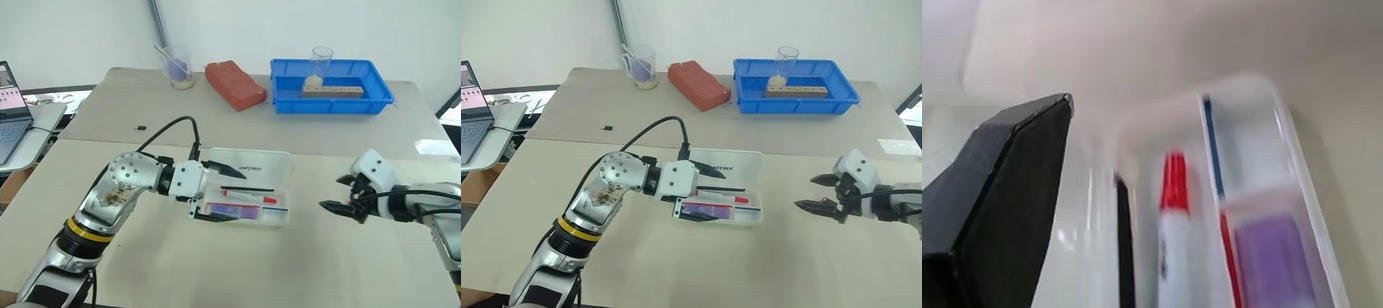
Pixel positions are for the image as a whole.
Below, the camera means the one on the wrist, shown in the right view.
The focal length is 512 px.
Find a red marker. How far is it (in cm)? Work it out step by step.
Pixel: (1172, 230)
Opposite edges: (1158, 261), (1191, 260)
Size in pixels = sqrt((1191 - 1158)**2 + (261 - 260)**2) = 33 px
Physical size ~ 1.3 cm
Distance = focal length * physical size / size in pixels = 512 * 1.3 / 33 = 20.2 cm
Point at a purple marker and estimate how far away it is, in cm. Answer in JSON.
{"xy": [1277, 283], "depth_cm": 19.3}
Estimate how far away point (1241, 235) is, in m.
0.210
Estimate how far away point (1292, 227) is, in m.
0.206
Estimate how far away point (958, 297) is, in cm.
6.2
